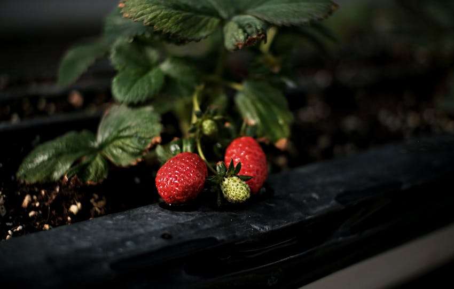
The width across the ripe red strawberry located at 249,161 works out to 2.5 cm.
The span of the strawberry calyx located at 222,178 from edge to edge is 2.5 cm.
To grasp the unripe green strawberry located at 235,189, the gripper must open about 1.9 cm.
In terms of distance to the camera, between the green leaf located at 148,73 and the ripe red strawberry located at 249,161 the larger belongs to the green leaf.
